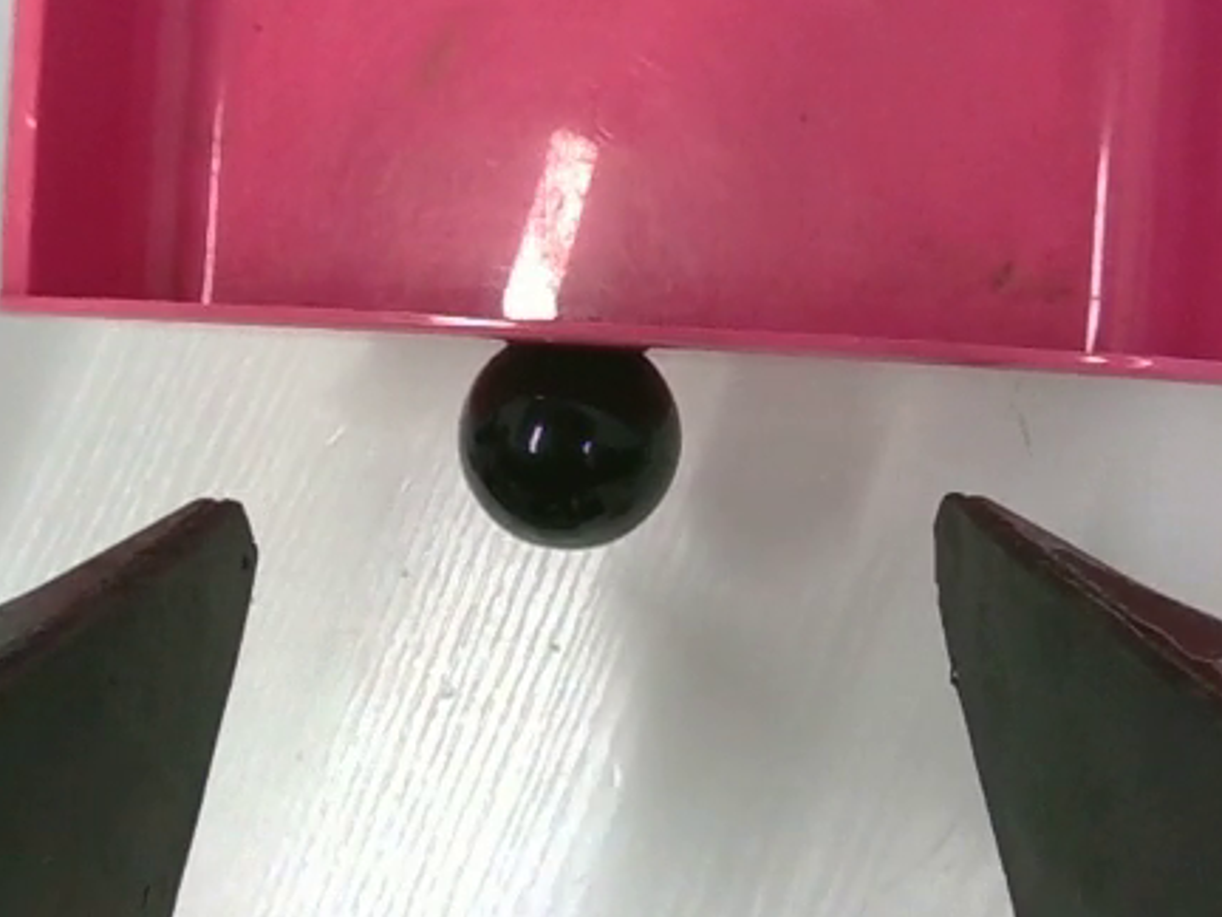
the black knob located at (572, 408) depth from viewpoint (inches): 6.4
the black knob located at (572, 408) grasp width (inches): 1.2
